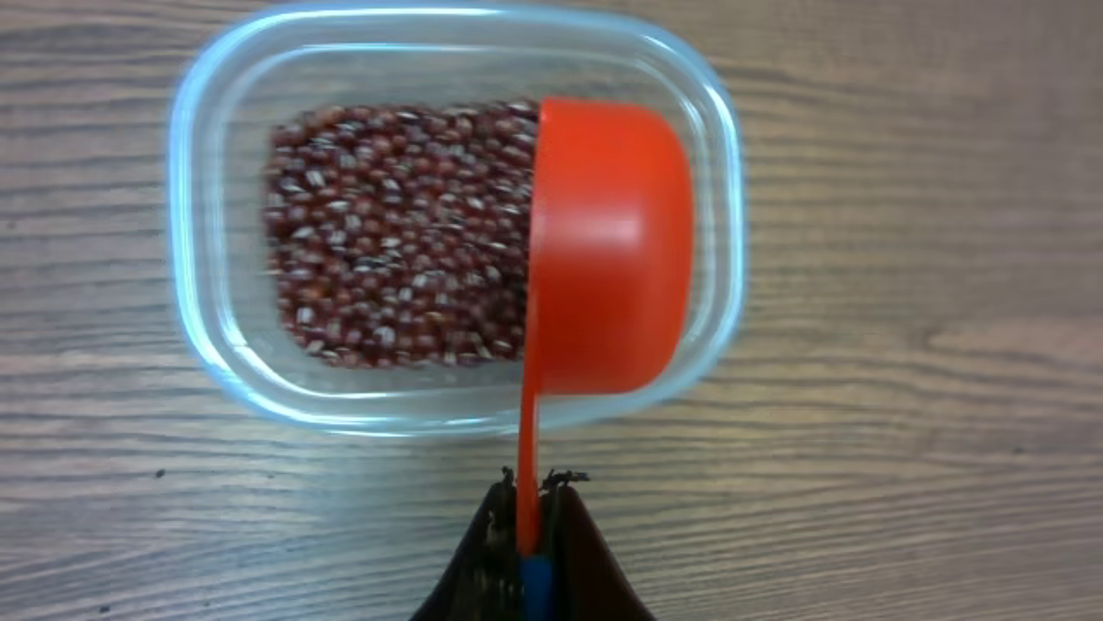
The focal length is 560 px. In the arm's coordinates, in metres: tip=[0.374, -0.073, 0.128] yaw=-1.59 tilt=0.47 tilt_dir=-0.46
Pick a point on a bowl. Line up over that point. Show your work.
Bowl: pixel (238, 76)
Going straight down, the gripper lands at: (477, 392)
Error right in the image ≈ -0.068 m
Error up in the image ≈ 0.094 m
Image right, in the arm's axes = (cos(yaw), sin(yaw)) = (cos(-1.59), sin(-1.59)) = (-0.019, -1.000)
Image up, in the arm's axes = (-sin(yaw), cos(yaw)) = (1.000, -0.019)
Move = error right · image right + error up · image up = -0.068 · (-0.019, -1.000) + 0.094 · (1.000, -0.019) = (0.095, 0.066) m
New position = tip + move = (0.374, -0.073) + (0.095, 0.066) = (0.469, -0.007) m
Length of the move = √(0.095² + 0.066²) = 0.116 m
Lined up to begin with (within 0.02 m)? 0.116 ≥ 0.02, so no
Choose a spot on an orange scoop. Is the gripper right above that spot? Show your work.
Orange scoop: pixel (610, 240)
Going straight down, the gripper lands at: (477, 392)
Error right in the image ≈ 0.010 m
Error up in the image ≈ 0.046 m
Image right, in the arm's axes = (cos(yaw), sin(yaw)) = (cos(-1.59), sin(-1.59)) = (-0.019, -1.000)
Image up, in the arm's axes = (-sin(yaw), cos(yaw)) = (1.000, -0.019)
Move = error right · image right + error up · image up = 0.010 · (-0.019, -1.000) + 0.046 · (1.000, -0.019) = (0.046, -0.011) m
New position = tip + move = (0.374, -0.073) + (0.046, -0.011) = (0.420, -0.084) m
Length of the move = √(0.046² + (-0.011)²) = 0.047 m
Lined up (within 0.02 m)? 0.047 ≥ 0.02, so no
